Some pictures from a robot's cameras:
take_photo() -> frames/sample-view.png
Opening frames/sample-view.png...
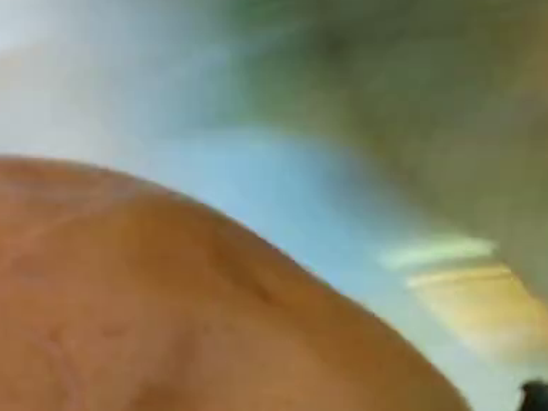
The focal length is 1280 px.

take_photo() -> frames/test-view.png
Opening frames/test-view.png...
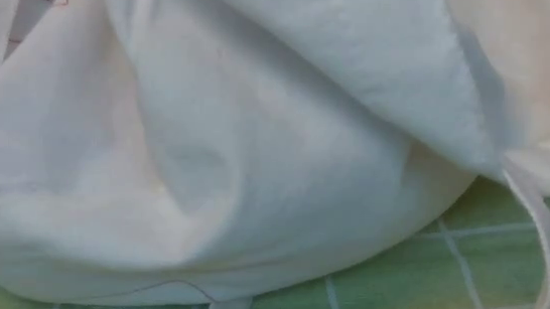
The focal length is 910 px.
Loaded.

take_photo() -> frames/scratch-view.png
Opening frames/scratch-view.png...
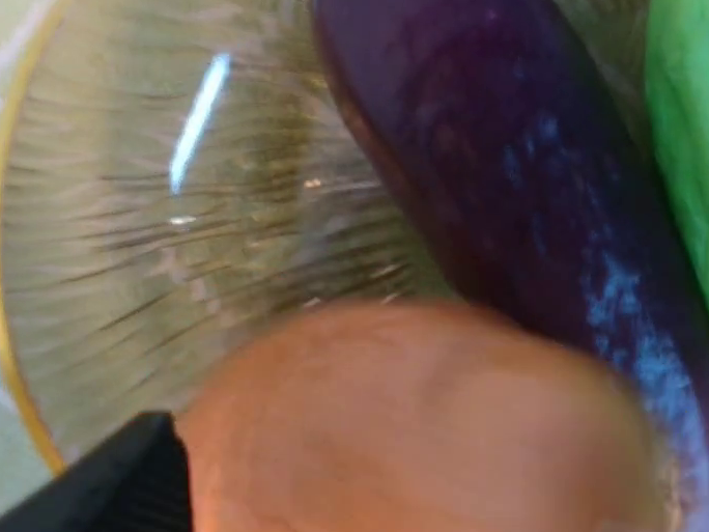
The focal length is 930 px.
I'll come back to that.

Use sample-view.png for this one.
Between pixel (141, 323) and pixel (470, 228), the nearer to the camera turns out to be pixel (141, 323).
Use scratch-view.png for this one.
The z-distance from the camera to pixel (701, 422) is 0.152 metres.
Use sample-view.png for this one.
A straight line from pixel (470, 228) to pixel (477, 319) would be 0.019 metres long.
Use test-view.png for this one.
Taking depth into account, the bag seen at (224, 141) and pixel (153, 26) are 0.034 metres apart.
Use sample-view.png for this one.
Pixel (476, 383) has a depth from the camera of 0.275 metres.
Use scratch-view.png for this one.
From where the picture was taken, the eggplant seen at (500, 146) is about 0.158 metres away.
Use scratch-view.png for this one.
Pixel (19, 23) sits 0.219 metres from the camera.
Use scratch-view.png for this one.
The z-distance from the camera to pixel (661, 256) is 0.159 metres.
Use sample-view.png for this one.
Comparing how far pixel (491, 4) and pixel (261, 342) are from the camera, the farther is pixel (491, 4).
